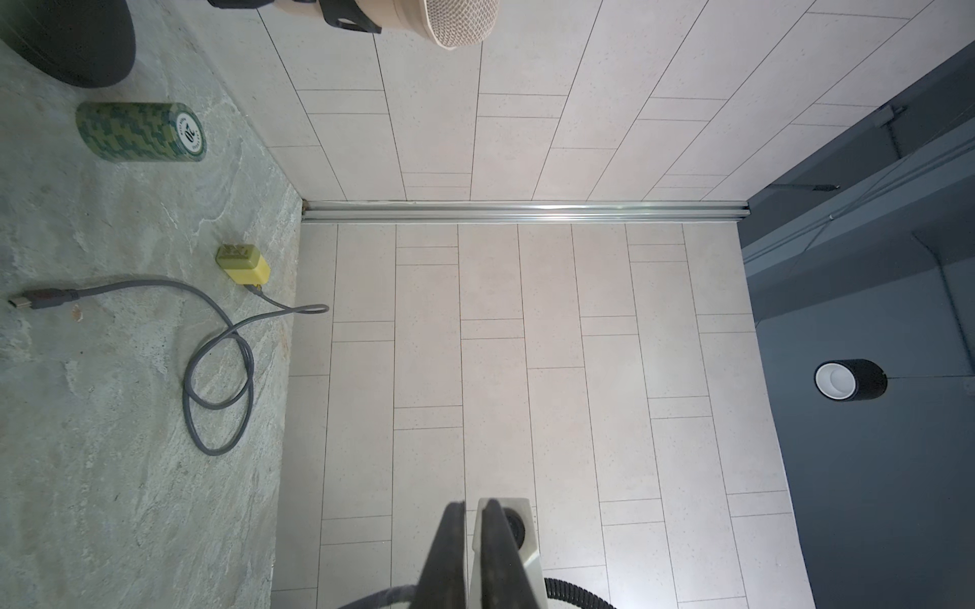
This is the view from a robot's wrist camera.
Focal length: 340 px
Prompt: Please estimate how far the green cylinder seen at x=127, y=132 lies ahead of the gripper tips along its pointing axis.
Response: Around 0.219 m forward.

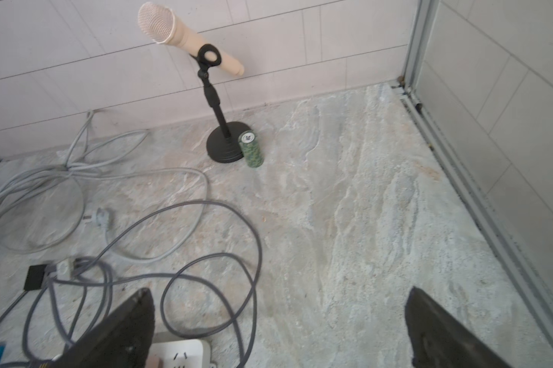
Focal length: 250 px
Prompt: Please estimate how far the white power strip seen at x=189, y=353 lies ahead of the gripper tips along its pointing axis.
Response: Around 0.128 m forward.

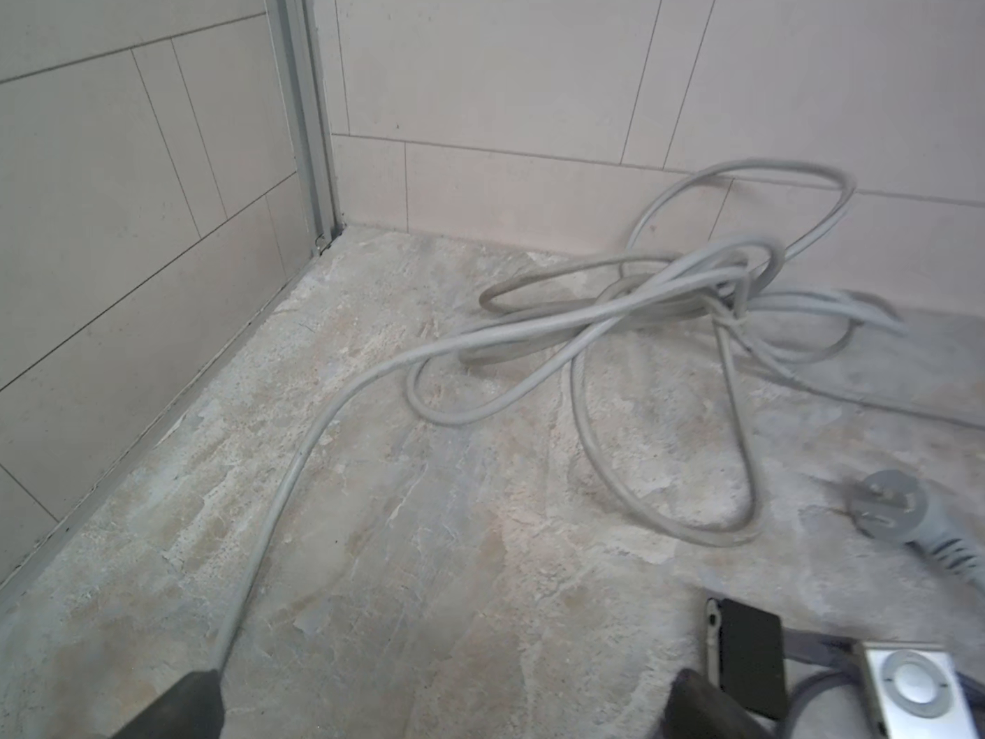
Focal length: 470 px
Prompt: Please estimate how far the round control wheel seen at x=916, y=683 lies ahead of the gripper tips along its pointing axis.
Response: Around 0.058 m forward.

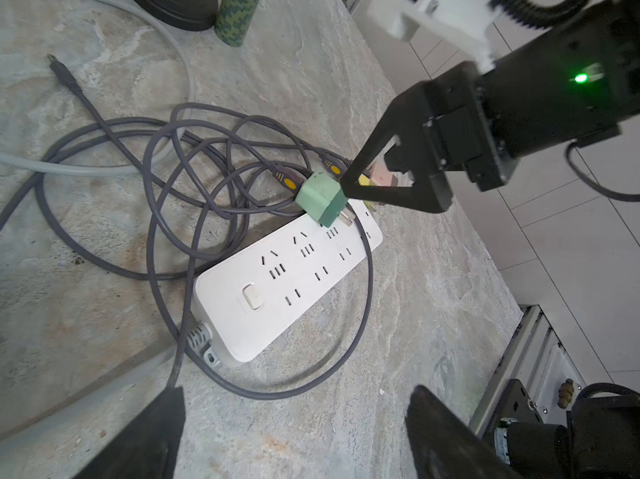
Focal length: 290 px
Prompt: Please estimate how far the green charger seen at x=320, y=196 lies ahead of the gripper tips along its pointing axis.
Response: Around 0.206 m forward.

